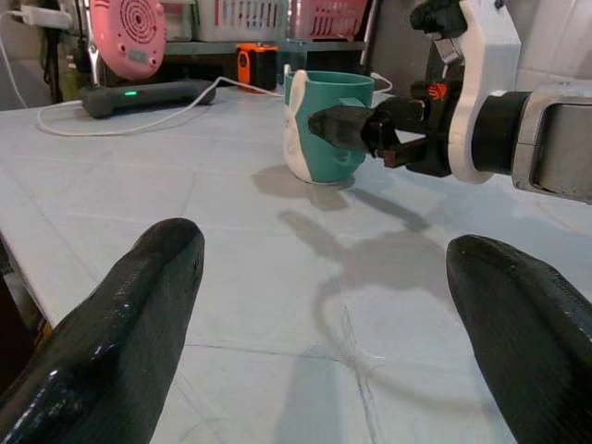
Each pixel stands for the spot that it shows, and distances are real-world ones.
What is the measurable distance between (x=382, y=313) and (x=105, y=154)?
1.133 ft

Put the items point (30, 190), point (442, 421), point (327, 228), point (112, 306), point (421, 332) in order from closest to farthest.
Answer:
point (112, 306) → point (442, 421) → point (421, 332) → point (327, 228) → point (30, 190)

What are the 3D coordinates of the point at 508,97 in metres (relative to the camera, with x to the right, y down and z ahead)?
(0.118, -0.068, 0.207)

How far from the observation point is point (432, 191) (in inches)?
13.87

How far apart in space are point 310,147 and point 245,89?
18.13 inches

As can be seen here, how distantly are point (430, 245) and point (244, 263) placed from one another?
132 mm

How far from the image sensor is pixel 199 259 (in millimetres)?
98

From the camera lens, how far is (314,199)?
324mm

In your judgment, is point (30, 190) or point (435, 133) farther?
point (30, 190)

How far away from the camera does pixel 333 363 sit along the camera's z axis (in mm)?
172

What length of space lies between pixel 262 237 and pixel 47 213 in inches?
6.64

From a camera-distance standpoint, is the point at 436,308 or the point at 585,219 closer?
the point at 436,308

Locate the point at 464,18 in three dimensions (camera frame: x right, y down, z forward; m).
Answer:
(0.092, -0.111, 0.203)

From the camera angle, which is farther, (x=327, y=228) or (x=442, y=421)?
(x=327, y=228)

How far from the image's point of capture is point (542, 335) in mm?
64

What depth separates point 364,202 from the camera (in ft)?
1.064

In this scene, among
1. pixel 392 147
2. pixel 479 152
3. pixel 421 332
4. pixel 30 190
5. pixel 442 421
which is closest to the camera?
pixel 442 421

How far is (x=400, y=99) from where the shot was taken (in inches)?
9.64

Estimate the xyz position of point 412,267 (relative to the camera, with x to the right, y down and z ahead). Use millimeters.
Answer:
(74, 31, 241)

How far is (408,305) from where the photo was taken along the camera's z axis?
209mm

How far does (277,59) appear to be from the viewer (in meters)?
0.732

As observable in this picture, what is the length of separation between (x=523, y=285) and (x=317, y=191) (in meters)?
0.272

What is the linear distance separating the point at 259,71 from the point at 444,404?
67.3 cm
